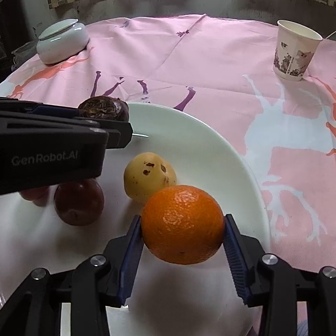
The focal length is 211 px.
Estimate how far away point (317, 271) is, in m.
0.122
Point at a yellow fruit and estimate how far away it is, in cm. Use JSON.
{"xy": [149, 176], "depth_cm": 13.9}
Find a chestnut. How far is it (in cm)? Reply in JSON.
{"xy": [103, 109], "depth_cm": 13.9}
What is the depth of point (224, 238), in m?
0.107
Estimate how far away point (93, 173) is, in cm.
8.2
